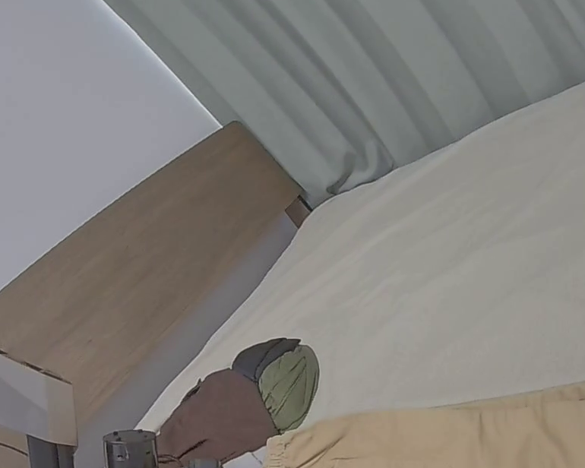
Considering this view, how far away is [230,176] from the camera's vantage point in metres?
1.421

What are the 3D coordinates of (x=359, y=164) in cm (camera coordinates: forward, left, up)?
(144.4, -24.3, 25.1)

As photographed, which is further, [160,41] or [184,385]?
[160,41]

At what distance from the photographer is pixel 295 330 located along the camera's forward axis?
788 millimetres

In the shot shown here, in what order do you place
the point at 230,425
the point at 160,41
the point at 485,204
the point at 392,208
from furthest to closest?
the point at 160,41 > the point at 392,208 > the point at 485,204 > the point at 230,425

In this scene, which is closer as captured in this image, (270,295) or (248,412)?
(248,412)

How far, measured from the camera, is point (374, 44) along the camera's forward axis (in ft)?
3.870

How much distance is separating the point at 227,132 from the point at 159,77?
1.163 feet

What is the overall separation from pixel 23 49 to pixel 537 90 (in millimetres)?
1609

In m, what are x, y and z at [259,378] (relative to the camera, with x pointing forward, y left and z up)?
(0.615, 0.050, -0.235)

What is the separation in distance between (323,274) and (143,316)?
508mm

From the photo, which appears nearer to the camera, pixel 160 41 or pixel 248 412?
pixel 248 412

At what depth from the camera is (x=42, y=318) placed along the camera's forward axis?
2.803 feet

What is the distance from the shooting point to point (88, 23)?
1.348 m

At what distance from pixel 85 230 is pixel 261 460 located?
83.5 cm

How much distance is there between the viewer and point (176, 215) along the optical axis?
1.223 metres

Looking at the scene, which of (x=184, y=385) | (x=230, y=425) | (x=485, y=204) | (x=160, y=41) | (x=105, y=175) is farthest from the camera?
(x=160, y=41)

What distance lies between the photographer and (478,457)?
285 millimetres

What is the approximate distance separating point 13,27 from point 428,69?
1389mm

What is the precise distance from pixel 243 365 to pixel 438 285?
14.12 inches

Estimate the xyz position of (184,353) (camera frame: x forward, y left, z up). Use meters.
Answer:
(1.076, 0.308, -0.343)

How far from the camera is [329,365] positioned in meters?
0.612

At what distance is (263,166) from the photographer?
153.1 centimetres
